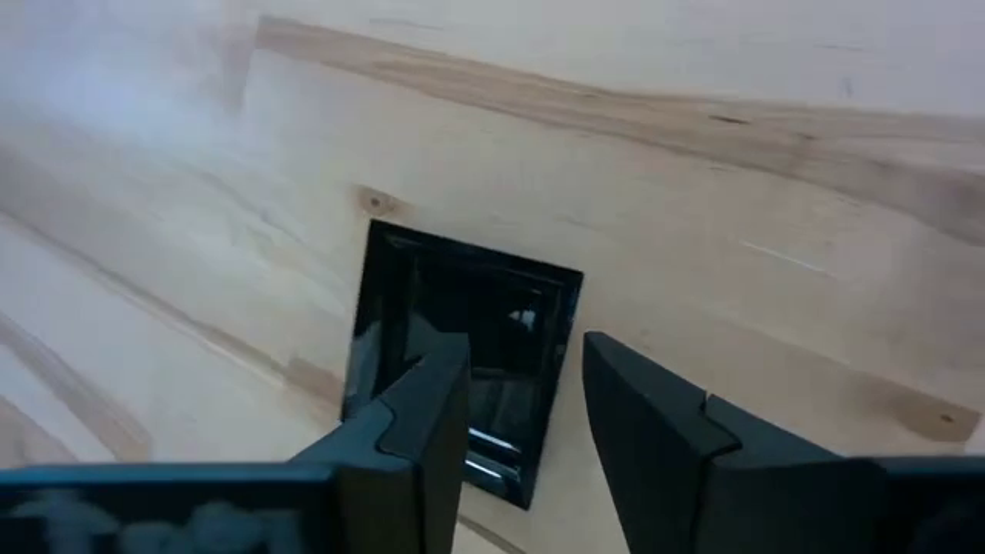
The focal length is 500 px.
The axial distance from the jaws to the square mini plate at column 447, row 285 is 3 centimeters.
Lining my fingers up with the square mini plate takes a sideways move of 2 centimeters left.
